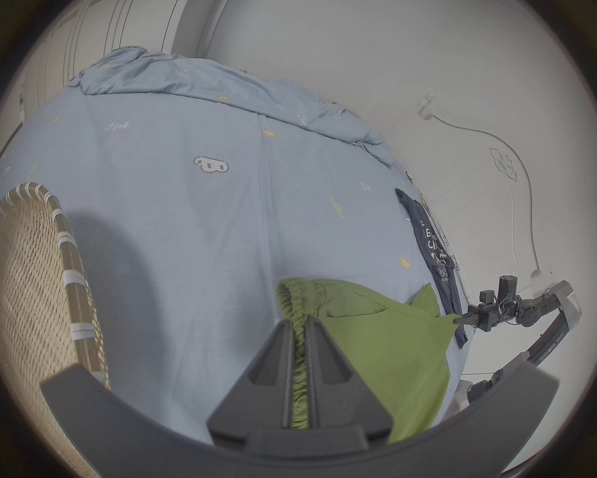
Input: How far is the spot at pixel <318, 162> from where the picture was taken? No need to be exact. Answer in a sentence.
Output: Its depth is about 37 cm.
Input: Depth of the spot at pixel <255, 330> from the viewer? No need to be exact. Answer in a sentence.
Output: I'd estimate 14 cm.
Input: From the camera, how far is the spot at pixel <413, 175>? No need to be exact. Answer in a sentence.
Output: I'd say 90 cm.
Input: Tell me if the spot at pixel <262, 108> is farther away than the spot at pixel <231, 246>.
Output: yes
Input: Which has more distance from the camera: the spot at pixel <292, 271> or the spot at pixel <279, 213>? Answer in a sentence.
Output: The spot at pixel <279, 213>, it's more distant.
Input: What's the as-the-crow-flies distance from the spot at pixel <231, 246> to the spot at pixel <292, 271>? No need to be exact. Tell me briefly.
Output: About 8 cm, straight-line.
Input: Length of the straight line joining the spot at pixel <255, 330> and the spot at pixel <318, 162>? No need to be exact. Tell me briefly.
Output: Looks like 37 cm.
